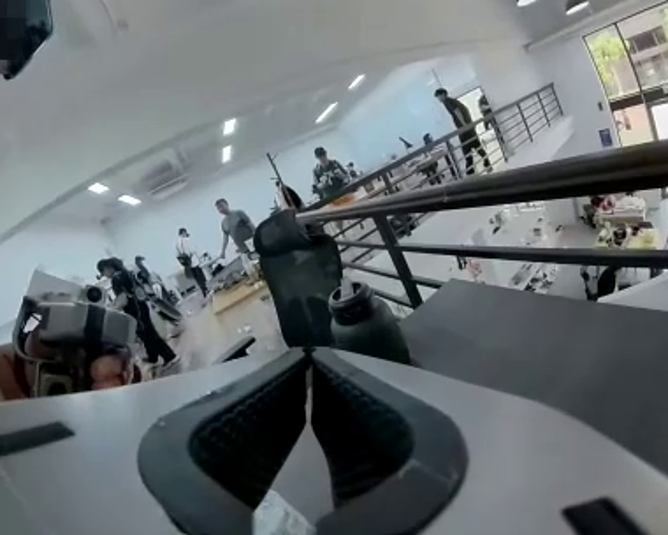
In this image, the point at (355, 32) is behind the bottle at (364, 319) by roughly 1.45 m.
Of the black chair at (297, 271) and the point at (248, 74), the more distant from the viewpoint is the point at (248, 74).
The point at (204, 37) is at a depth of 1.51 m.
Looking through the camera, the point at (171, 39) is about 1.41 m away.
